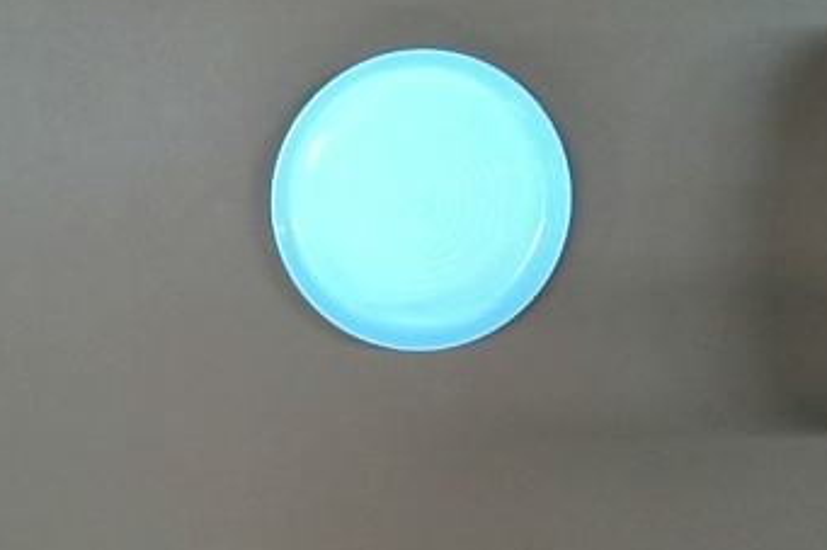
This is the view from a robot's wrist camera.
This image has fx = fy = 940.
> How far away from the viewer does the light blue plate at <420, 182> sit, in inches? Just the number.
23.3
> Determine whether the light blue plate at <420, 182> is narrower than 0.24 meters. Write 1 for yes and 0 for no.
1
